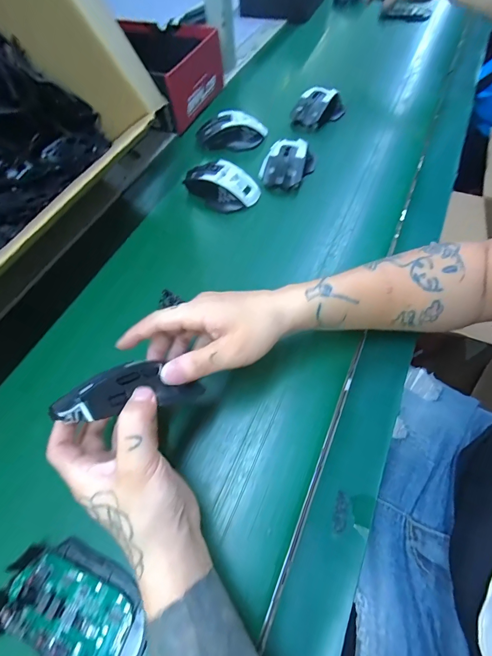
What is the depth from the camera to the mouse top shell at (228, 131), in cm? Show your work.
Edge pixels: (198, 129), (267, 134)
Physical size parallel to the image plane ~ 11.4 cm
Size in the image = sqrt((267 - 198)**2 + (134 - 129)**2) = 69 px
Focal length ~ 320 px
Distance = focal length * physical size / size in the image = 320 * 11.4 / 69 = 52.9 cm
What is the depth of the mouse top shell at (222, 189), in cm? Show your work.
Edge pixels: (195, 166), (250, 207)
Physical size parallel to the image plane ~ 9.8 cm
Size in the image = sqrt((250 - 195)**2 + (207 - 166)**2) = 69 px
Distance = focal length * physical size / size in the image = 320 * 9.8 / 69 = 45.4 cm
